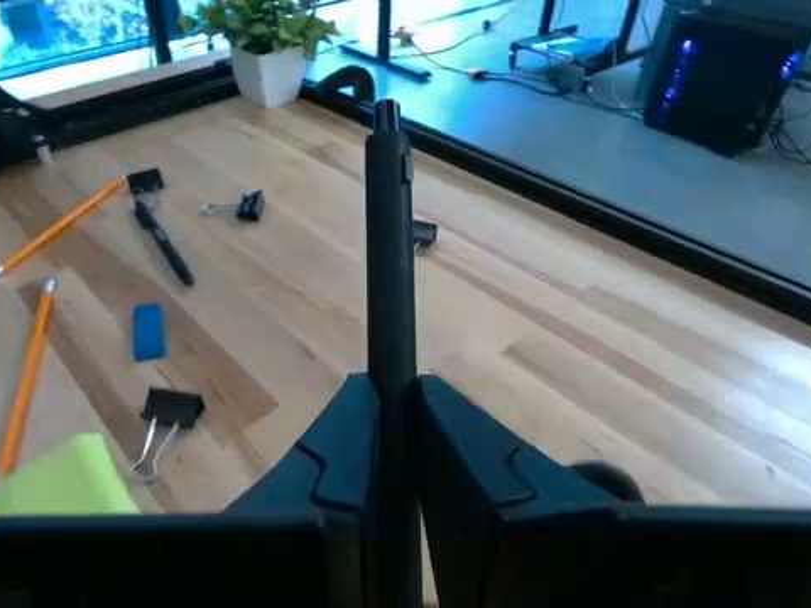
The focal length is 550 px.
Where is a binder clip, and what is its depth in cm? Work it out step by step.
Location: (173, 411)
Endpoints: (147, 482), (179, 392)
Apparent span = sqrt((179 - 147)^2 + (482 - 392)^2) = 96 px
Real span: about 5.4 cm
Distance = focal length * real span / apparent span = 550 * 5.4 / 96 = 30.9 cm
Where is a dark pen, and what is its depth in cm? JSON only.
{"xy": [142, 213], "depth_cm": 49.5}
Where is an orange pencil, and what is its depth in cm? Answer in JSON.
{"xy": [19, 411], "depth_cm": 33.2}
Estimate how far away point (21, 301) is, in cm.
41.5
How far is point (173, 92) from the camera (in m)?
0.703
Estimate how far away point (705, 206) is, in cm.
219.3
